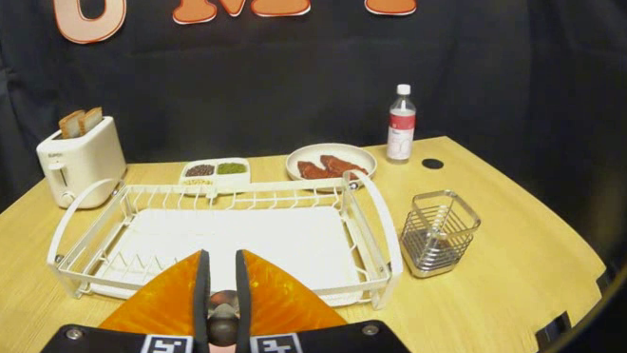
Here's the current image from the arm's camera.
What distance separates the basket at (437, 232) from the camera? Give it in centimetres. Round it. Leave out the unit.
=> 33
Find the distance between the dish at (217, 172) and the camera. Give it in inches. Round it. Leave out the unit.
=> 25
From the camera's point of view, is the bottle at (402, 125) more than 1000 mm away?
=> No
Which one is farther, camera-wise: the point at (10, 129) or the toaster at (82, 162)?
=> point at (10, 129)
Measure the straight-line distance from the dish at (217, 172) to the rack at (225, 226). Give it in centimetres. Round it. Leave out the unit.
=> 20
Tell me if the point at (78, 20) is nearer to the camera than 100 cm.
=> Yes
